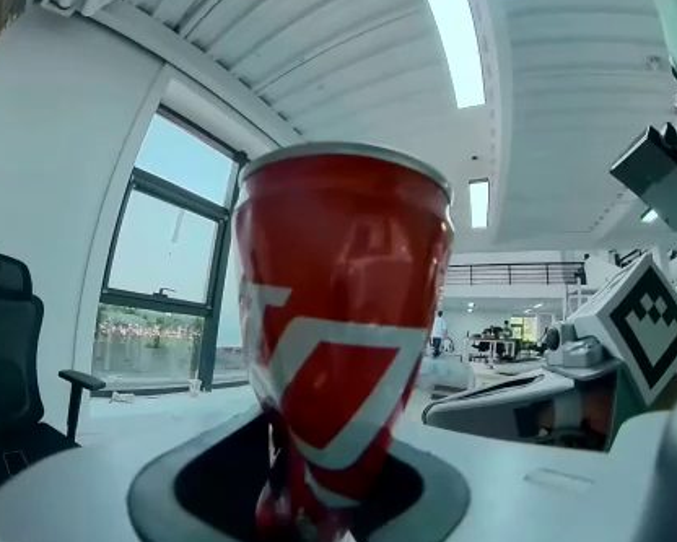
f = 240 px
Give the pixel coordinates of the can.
(339, 316)

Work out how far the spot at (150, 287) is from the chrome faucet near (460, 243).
Not in frame.

